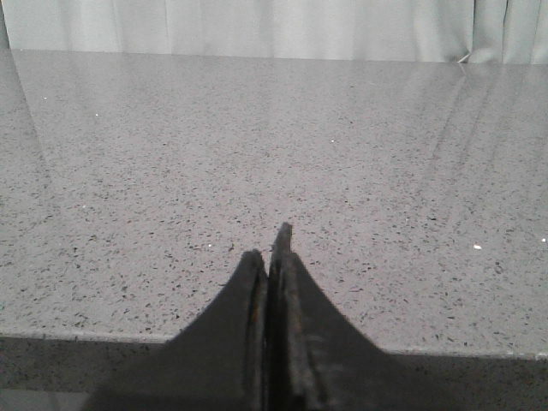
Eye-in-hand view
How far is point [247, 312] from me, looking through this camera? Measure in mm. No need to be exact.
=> 83 mm.
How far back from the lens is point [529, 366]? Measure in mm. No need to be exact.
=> 185 mm.
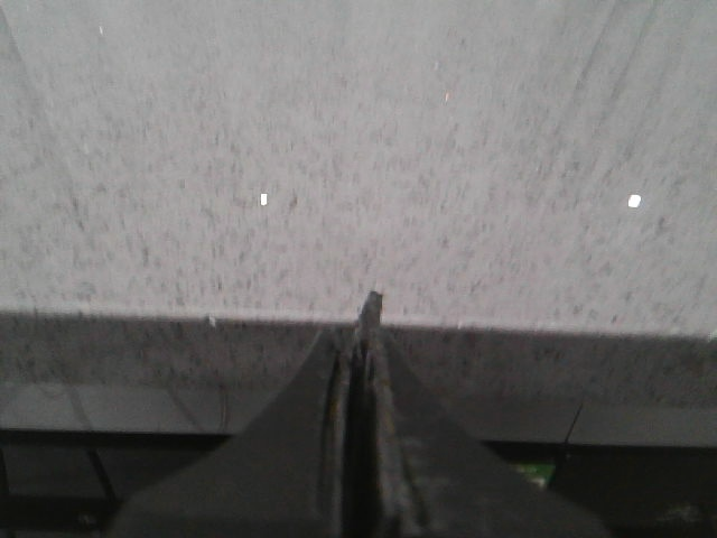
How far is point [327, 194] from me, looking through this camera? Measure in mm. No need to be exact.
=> 239 mm.
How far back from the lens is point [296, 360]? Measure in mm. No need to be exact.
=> 187 mm.
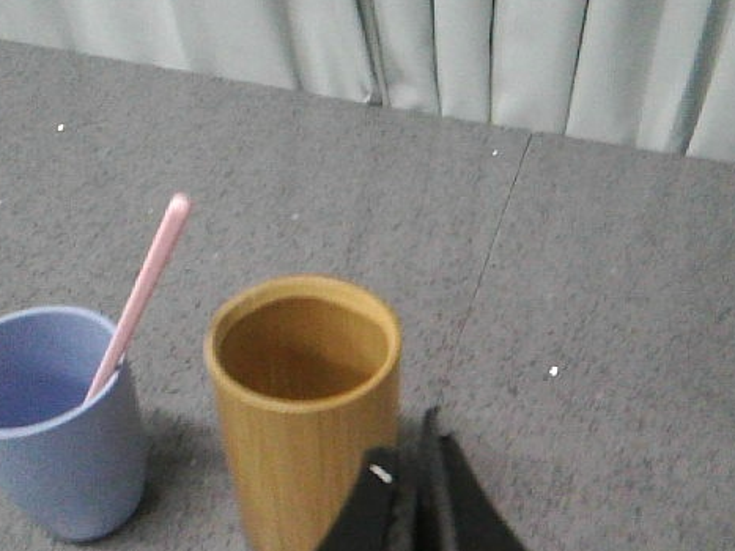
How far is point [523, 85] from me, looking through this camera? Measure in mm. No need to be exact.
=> 699 mm.
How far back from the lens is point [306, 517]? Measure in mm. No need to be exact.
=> 333 mm.
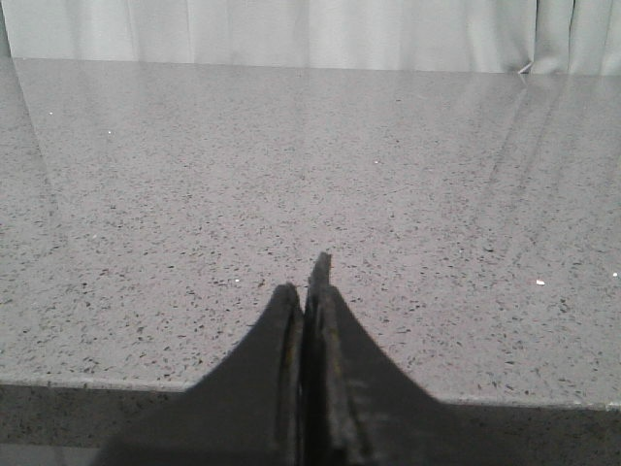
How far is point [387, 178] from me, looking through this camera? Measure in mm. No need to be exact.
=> 375 mm.
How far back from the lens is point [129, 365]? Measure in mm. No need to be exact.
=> 197 mm.
